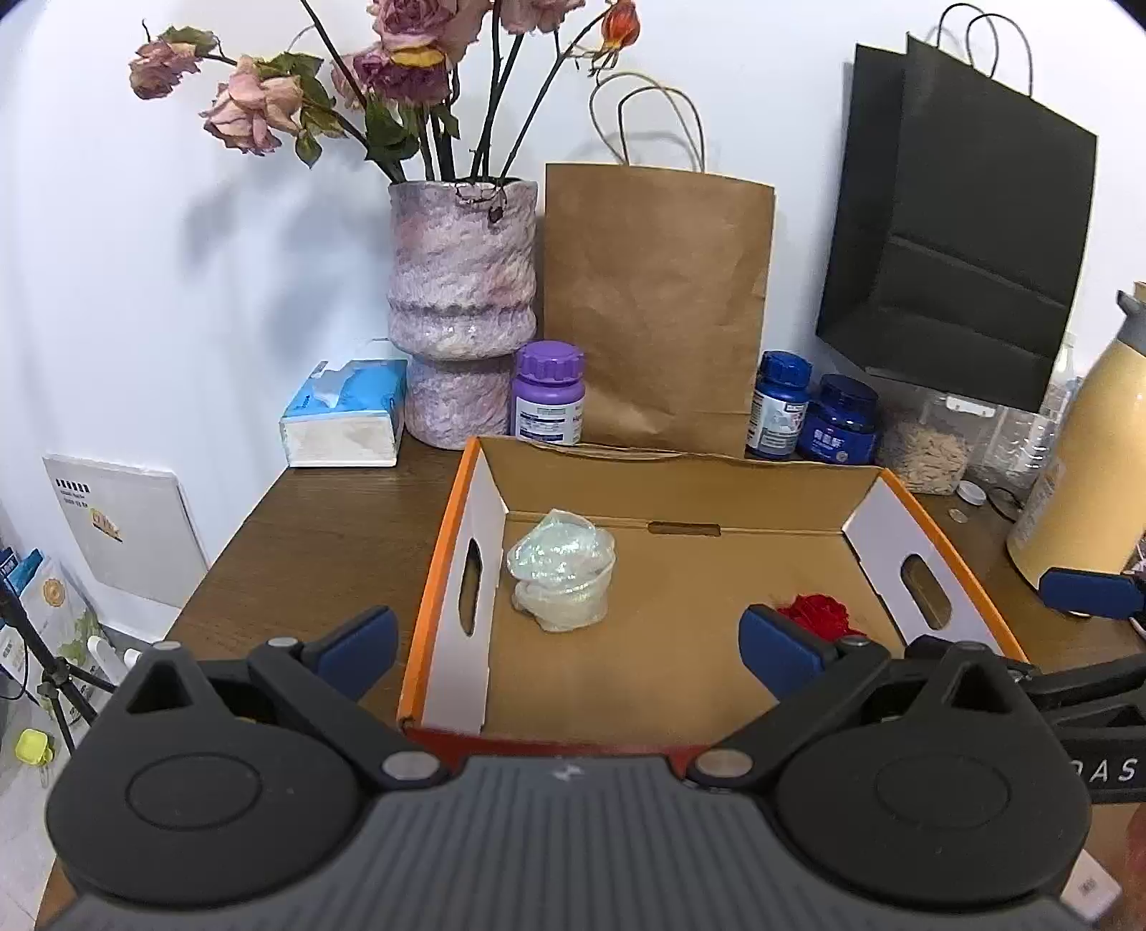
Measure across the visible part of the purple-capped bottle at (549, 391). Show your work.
Real size ≈ 6.0 cm
Endpoints: (512, 388), (584, 395)
Size in pixels = sqrt((584 - 512)^2 + (395 - 388)^2) = 72 px
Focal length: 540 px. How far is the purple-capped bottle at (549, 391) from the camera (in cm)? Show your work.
Depth = focal length * real size / size in pixels = 540 * 6.0 / 72 = 45.0 cm
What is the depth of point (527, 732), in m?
0.249
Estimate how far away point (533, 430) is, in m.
0.445
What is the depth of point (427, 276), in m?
0.382
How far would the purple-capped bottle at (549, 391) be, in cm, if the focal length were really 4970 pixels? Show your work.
Depth = focal length * real size / size in pixels = 4970 * 6.0 / 72 = 414.2 cm
